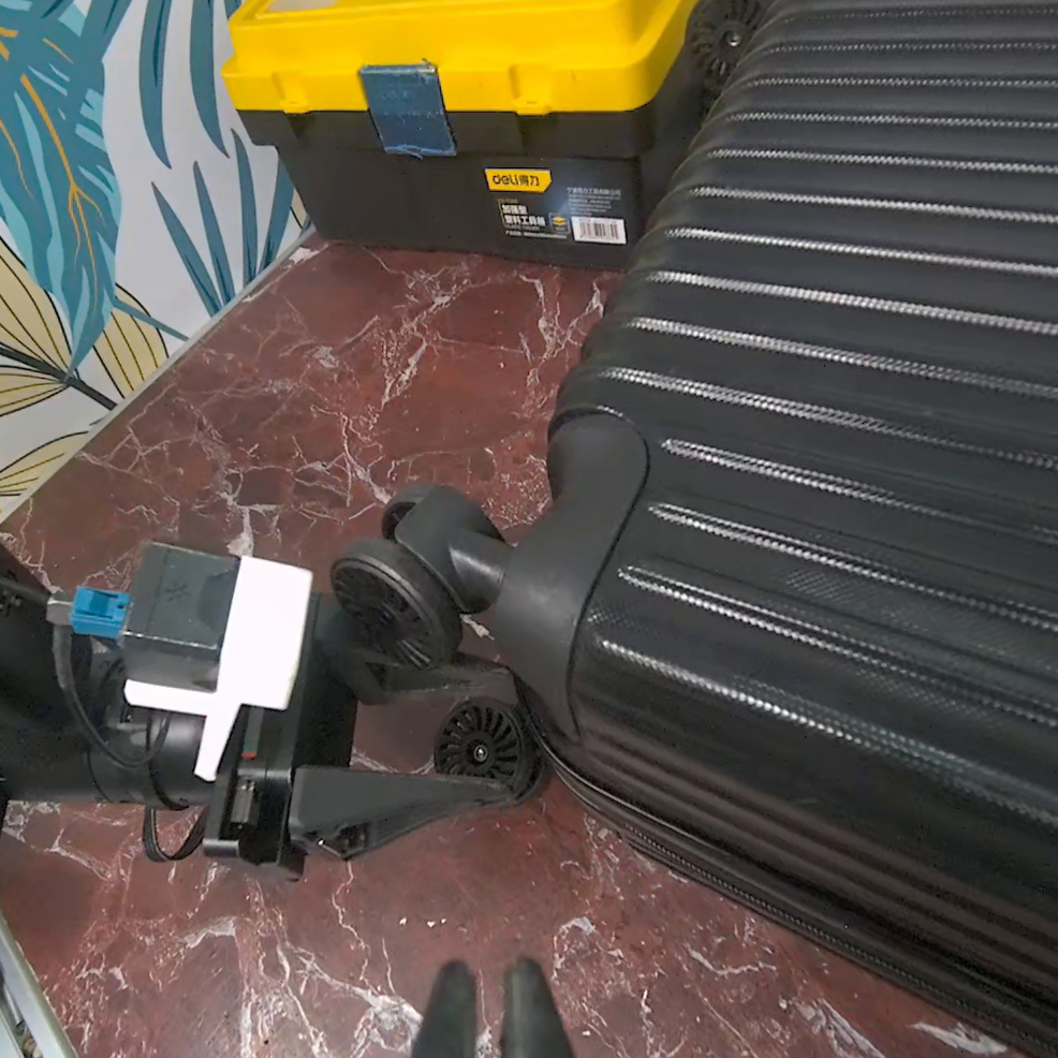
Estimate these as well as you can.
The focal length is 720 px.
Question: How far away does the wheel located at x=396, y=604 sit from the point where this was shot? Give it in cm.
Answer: 24.6 centimeters

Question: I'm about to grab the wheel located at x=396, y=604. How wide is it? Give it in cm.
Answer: 4.9 centimeters

